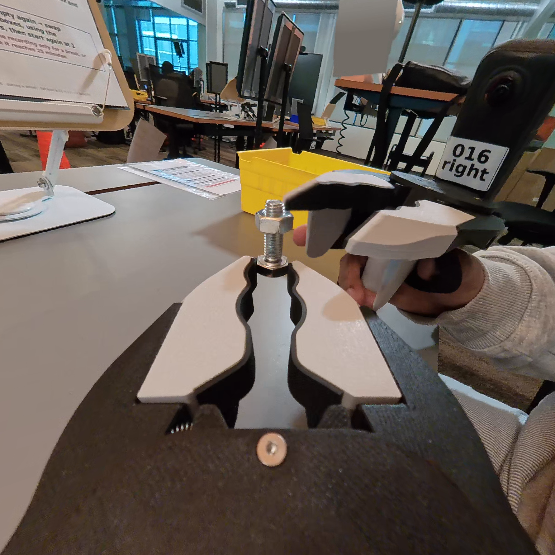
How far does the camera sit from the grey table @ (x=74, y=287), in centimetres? 25.2 cm.
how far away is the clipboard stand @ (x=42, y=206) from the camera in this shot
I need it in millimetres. 367 mm.
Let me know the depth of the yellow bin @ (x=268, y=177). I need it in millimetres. 419 mm.
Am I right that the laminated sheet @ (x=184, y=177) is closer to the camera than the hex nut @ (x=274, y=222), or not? No.
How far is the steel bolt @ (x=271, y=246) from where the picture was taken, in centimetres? 12.5 cm.
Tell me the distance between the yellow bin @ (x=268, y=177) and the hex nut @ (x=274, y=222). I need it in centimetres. 33.6 cm.
